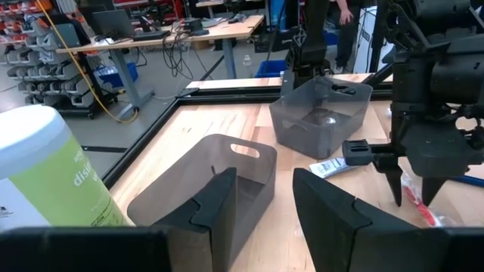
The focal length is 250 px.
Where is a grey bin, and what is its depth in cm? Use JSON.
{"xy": [318, 113], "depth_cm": 59.1}
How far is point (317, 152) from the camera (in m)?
0.451
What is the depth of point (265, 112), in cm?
63.5
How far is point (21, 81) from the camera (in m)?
2.740
